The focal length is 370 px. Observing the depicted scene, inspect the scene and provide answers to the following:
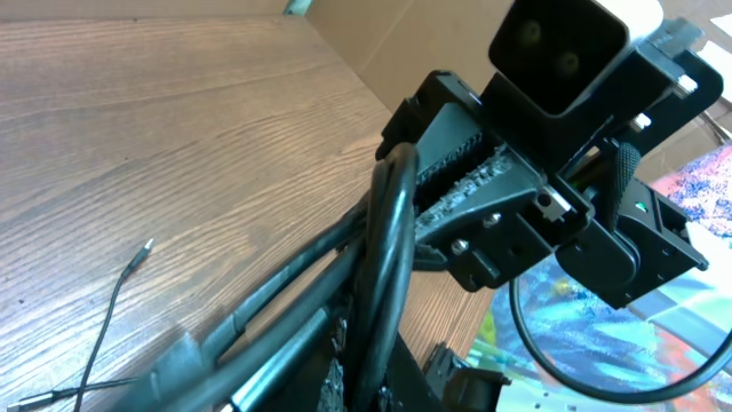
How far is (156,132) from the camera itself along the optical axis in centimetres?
52.8

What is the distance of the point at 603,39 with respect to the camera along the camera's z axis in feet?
0.40

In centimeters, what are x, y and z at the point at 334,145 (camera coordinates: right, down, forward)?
(-6.4, -11.9, 73.5)

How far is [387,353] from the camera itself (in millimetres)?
72

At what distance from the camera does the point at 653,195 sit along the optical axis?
0.734 feet

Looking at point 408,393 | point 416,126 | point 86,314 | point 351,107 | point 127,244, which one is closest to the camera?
point 408,393

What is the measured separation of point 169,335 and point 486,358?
96.4cm

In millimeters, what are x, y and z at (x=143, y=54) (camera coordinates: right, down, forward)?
(-358, -243, 589)

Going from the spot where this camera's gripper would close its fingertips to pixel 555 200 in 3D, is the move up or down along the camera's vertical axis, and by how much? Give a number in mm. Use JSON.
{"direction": "up", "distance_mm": 36}

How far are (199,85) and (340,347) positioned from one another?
65.3 centimetres

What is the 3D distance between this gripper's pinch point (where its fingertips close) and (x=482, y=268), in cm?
10.1

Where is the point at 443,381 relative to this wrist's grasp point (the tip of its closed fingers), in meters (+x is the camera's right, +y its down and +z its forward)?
(0.113, 0.223, 0.448)

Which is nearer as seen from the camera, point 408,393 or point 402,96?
point 408,393

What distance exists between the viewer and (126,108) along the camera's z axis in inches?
20.51

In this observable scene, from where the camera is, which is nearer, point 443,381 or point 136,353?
point 136,353

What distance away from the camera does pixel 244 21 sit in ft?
2.59

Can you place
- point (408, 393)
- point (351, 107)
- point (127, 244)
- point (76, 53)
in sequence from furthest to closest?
point (351, 107) → point (76, 53) → point (127, 244) → point (408, 393)

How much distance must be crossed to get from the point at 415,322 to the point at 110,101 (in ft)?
1.84

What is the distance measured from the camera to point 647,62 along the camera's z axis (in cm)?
12.7

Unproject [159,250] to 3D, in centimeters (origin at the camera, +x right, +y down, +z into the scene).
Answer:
(-25.0, 5.2, 44.4)

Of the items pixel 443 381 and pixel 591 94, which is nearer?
pixel 591 94

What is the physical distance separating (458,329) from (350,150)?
0.40 meters

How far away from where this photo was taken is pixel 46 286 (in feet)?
1.20

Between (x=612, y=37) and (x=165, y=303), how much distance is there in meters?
0.46

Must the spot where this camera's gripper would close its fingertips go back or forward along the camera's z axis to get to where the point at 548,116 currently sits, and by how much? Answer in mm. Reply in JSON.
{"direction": "forward", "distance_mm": 50}

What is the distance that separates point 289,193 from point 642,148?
1.606 feet

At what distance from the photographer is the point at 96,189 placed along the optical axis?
441mm
